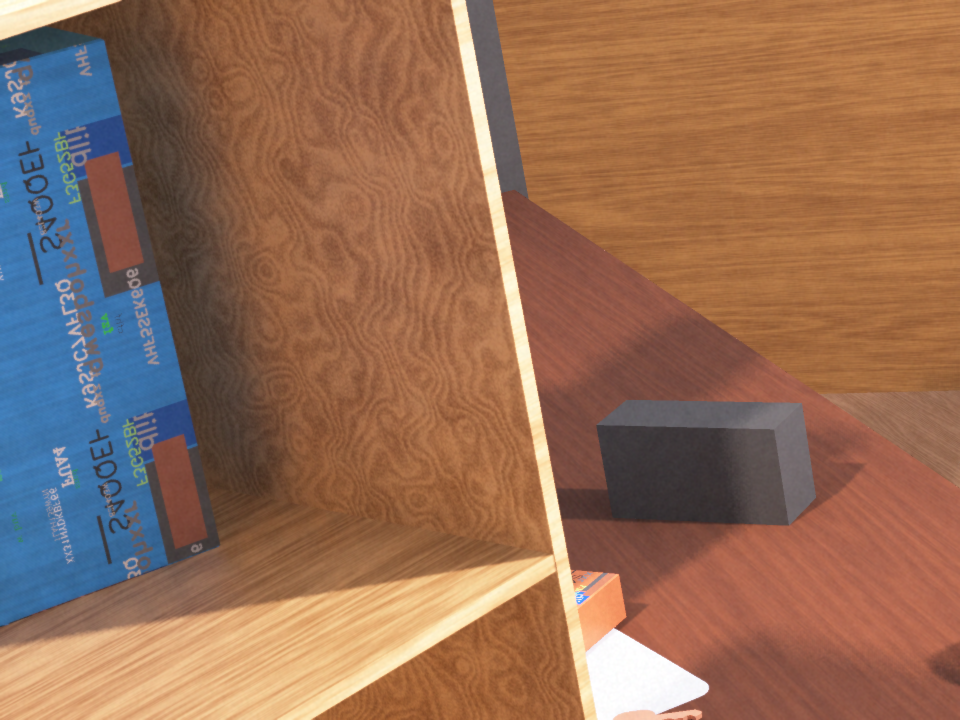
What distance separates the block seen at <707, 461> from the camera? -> 150 centimeters
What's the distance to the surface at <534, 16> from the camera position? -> 441 centimeters
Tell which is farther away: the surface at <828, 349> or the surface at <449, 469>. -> The surface at <828, 349>
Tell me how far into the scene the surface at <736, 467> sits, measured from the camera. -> 150 centimeters
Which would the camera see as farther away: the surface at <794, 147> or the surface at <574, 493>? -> The surface at <794, 147>
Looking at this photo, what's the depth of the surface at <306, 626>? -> 86 centimeters
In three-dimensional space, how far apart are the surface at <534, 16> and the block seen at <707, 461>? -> 298 centimeters
